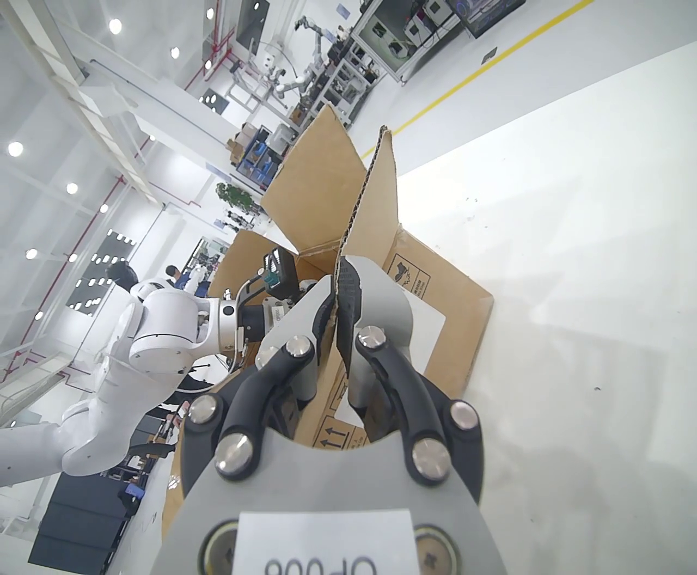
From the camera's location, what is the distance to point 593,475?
168 millimetres

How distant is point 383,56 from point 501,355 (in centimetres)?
404.6

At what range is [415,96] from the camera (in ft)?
8.918

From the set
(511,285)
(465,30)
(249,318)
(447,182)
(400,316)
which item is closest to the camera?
(400,316)

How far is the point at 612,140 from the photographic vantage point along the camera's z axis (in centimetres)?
25.4

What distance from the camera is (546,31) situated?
4.534ft

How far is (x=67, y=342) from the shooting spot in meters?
6.292

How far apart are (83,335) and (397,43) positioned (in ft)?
29.847

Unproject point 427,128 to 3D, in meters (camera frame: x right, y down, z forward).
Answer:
(0.746, -1.269, 2.138)

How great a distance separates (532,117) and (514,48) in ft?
6.544

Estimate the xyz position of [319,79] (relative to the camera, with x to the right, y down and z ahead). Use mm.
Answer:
(-340, -3680, 4660)

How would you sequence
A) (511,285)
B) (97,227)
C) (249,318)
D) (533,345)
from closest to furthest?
(533,345) < (511,285) < (249,318) < (97,227)

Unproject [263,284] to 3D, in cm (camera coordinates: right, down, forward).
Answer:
(-10.0, 0.6, 35.1)

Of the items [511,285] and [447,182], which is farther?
[447,182]

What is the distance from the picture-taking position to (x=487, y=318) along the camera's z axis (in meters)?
0.290

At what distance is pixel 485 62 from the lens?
71.51 inches

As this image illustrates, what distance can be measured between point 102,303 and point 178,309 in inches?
343.36

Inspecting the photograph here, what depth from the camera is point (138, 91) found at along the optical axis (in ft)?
17.105

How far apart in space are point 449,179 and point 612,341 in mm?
369

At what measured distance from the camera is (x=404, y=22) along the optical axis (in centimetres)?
279.6

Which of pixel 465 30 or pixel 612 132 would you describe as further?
pixel 465 30

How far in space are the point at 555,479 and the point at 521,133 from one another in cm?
43.3

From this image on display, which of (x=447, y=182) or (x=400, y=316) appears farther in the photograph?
(x=447, y=182)
